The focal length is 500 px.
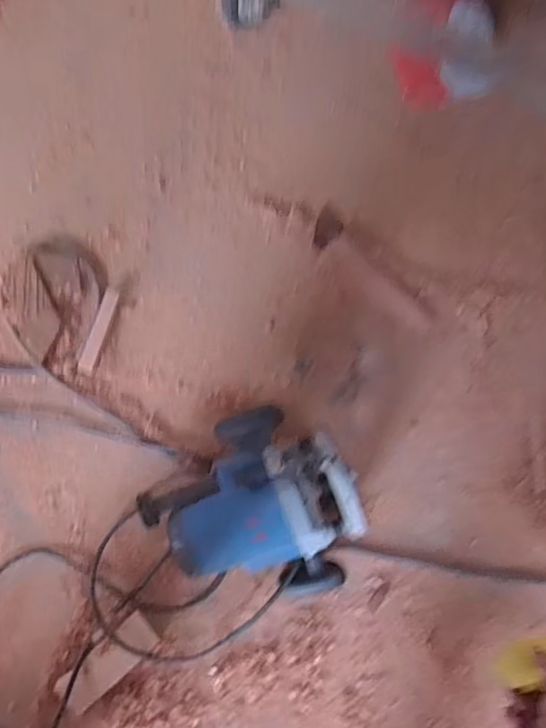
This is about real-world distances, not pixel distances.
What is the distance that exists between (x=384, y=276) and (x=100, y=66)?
637mm

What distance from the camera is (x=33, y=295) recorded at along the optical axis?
32.39 inches

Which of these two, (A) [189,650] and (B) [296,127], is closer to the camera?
(A) [189,650]

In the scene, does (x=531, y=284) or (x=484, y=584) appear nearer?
(x=484, y=584)

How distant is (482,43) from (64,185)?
2.574 feet

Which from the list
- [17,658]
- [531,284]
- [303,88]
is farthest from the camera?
[303,88]

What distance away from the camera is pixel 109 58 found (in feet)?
2.979

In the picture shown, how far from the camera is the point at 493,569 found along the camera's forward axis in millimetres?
765

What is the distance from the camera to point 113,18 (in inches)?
36.77

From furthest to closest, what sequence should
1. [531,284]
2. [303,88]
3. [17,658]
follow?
1. [303,88]
2. [531,284]
3. [17,658]

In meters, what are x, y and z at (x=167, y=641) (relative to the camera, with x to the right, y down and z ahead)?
(-0.152, 0.398, 0.721)

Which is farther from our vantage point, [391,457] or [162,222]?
[162,222]

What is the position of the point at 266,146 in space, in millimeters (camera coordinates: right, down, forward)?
(-12, -386, 890)

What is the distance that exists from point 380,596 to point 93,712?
436mm

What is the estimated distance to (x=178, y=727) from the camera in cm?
70.2

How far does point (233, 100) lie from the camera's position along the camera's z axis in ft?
2.955

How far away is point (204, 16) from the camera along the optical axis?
91.8 cm

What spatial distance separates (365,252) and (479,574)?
0.538 m

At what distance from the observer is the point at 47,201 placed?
0.885m

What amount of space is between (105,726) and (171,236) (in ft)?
2.440

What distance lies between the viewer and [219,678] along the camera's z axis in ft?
2.354

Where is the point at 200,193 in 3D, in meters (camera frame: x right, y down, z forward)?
(-0.126, -0.296, 0.872)

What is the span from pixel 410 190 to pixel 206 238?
0.359 metres
